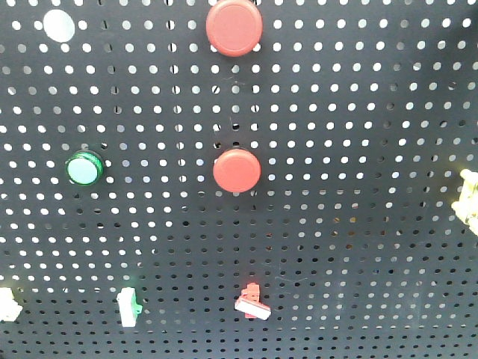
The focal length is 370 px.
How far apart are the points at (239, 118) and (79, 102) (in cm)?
12.9
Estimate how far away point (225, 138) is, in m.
0.310
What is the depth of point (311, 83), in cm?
29.2
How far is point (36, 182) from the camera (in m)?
0.323
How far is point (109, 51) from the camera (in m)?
0.277
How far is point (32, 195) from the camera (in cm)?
32.9
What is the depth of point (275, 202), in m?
0.339
